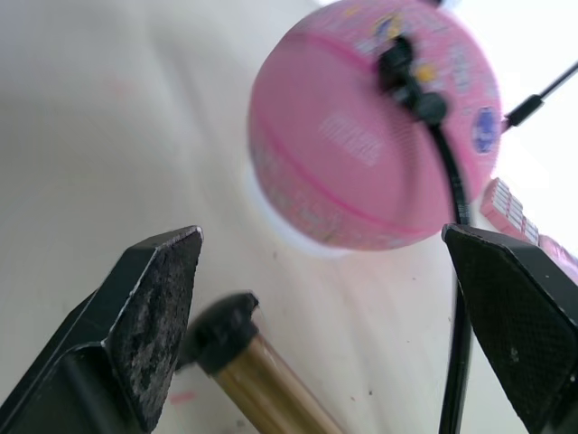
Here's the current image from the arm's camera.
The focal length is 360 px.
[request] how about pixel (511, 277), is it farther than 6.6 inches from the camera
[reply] No
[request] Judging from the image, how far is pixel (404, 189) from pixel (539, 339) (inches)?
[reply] 5.3 inches
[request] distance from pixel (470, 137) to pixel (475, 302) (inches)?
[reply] 5.4 inches
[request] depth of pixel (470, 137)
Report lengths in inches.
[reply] 7.6 inches
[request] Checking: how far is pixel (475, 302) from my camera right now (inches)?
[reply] 3.4 inches
